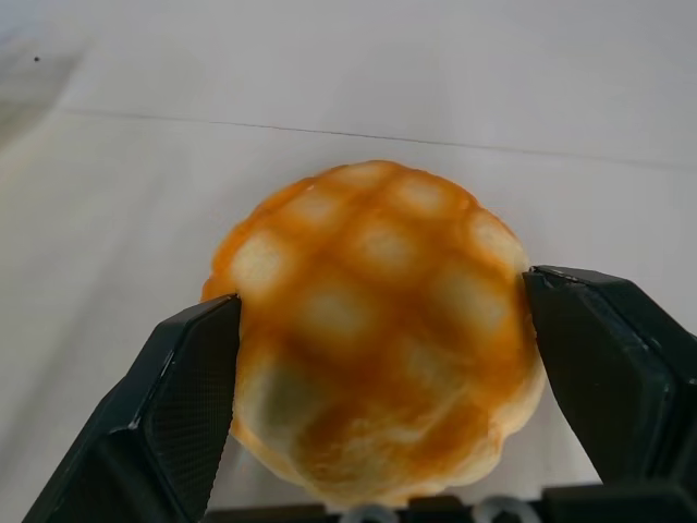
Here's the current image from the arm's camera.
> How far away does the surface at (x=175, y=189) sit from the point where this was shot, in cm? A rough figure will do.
17 centimeters
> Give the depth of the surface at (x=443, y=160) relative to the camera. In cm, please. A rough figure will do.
17 centimeters
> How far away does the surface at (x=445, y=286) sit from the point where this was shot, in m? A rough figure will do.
0.09 meters
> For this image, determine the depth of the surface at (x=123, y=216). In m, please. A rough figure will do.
0.16 meters
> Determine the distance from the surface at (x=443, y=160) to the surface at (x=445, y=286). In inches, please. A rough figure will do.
4 inches
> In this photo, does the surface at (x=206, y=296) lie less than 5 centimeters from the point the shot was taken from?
no
